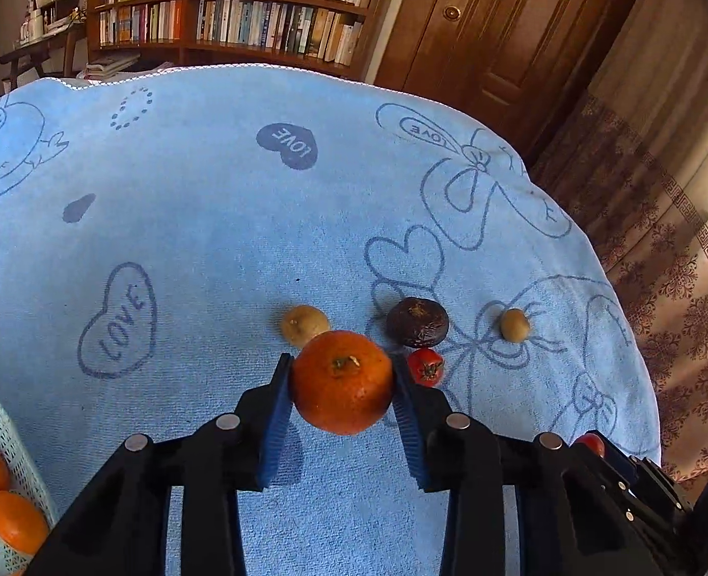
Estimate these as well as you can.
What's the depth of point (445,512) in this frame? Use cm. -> 15.3 cm.
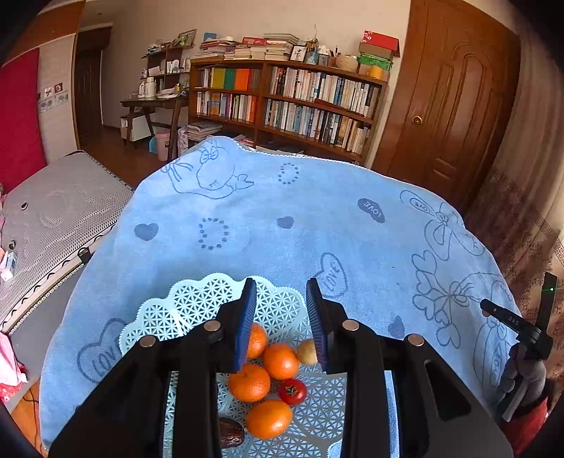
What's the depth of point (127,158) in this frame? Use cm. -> 214.9 cm.
